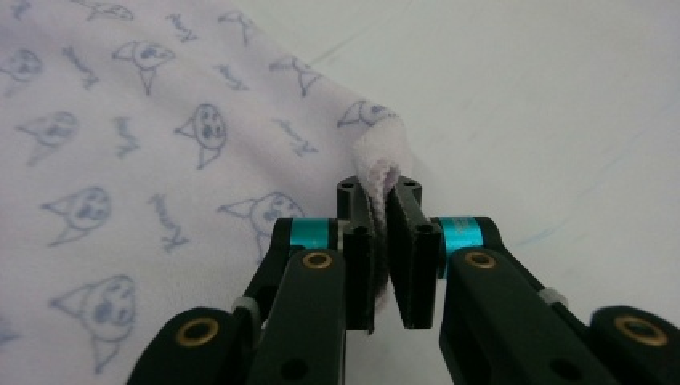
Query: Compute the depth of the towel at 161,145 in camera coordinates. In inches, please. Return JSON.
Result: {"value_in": 6.3}
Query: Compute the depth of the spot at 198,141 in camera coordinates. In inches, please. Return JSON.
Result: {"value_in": 6.2}
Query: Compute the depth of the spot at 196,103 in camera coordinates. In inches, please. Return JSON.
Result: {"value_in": 6.4}
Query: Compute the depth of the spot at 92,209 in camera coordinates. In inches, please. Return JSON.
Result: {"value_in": 5.4}
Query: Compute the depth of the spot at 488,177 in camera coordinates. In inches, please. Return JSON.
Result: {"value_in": 5.7}
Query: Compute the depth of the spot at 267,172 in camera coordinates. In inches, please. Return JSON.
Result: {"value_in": 5.7}
